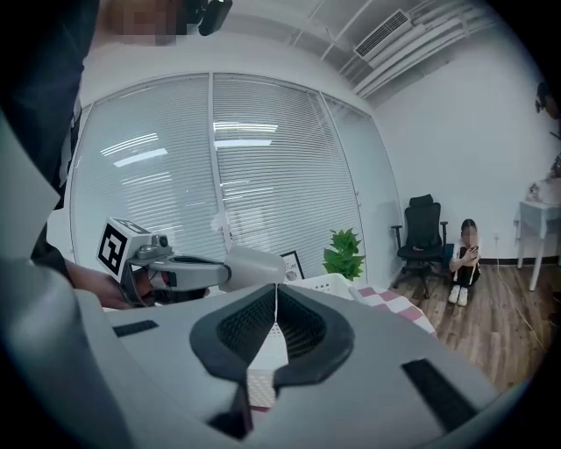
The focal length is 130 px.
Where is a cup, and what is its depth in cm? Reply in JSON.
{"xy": [256, 266], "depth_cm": 17.2}
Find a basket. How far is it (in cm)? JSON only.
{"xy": [320, 285], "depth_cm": 35.4}
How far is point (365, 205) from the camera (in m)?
1.132
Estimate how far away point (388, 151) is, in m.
1.500
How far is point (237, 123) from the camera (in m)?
0.730
